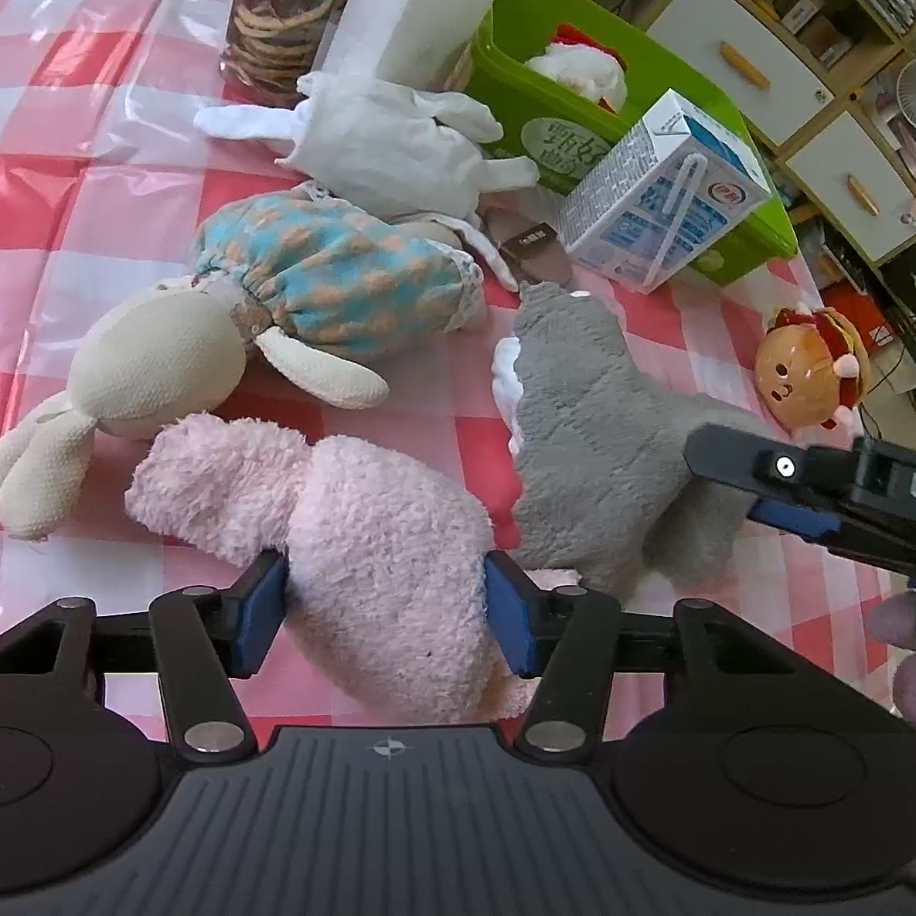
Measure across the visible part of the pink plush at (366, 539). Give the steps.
Actual size ≈ 5.3 cm
Opposite edges: (292, 630), (426, 468)
Size in the image = √((426 − 292)² + (630 − 468)²) = 210 px
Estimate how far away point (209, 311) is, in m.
0.163
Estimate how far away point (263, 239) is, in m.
0.172
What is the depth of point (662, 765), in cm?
5.0
